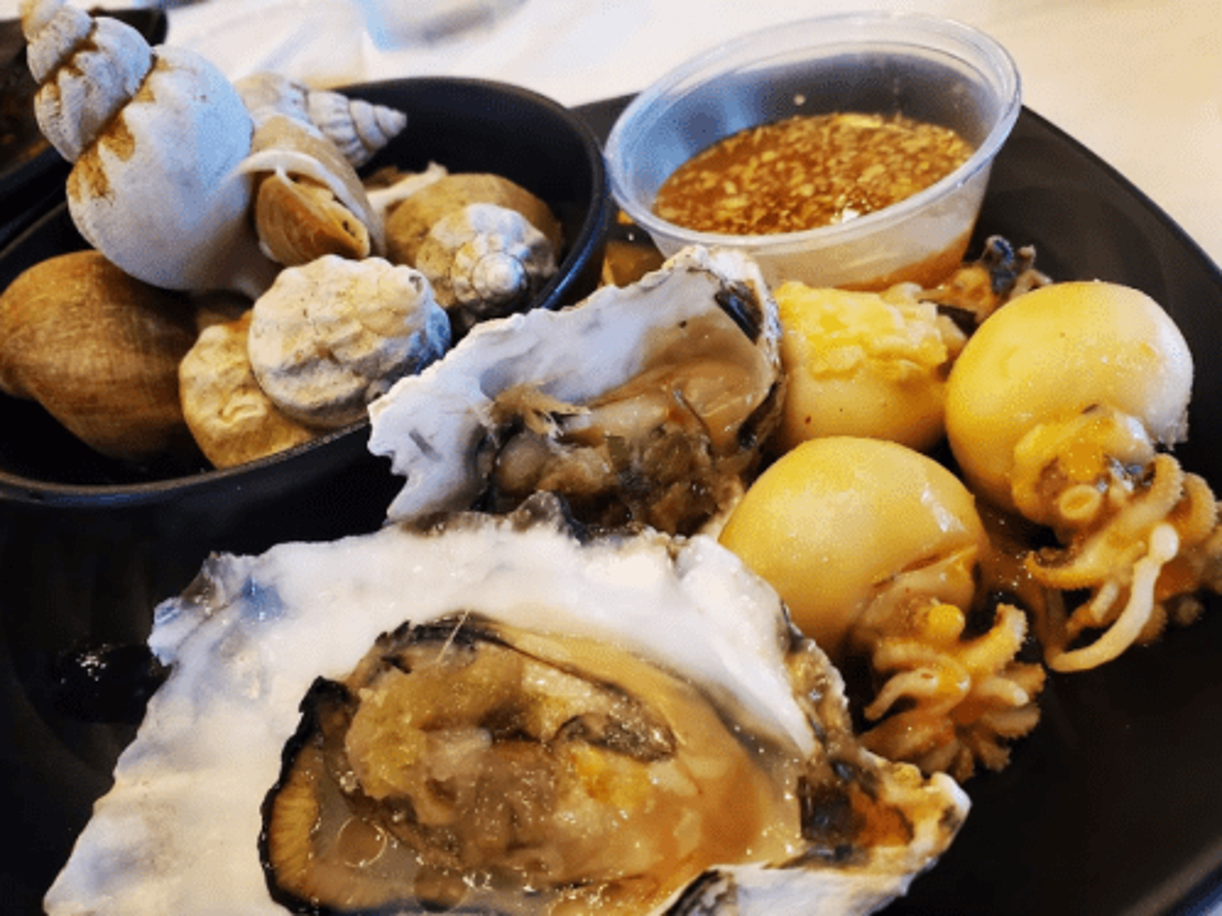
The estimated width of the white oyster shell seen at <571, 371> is 4.8 cm.
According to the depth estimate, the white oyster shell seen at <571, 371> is 28.6 cm from the camera.
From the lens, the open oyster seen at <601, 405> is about 29.2 cm away.
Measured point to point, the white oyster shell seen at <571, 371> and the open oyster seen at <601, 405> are 1.0 cm apart.
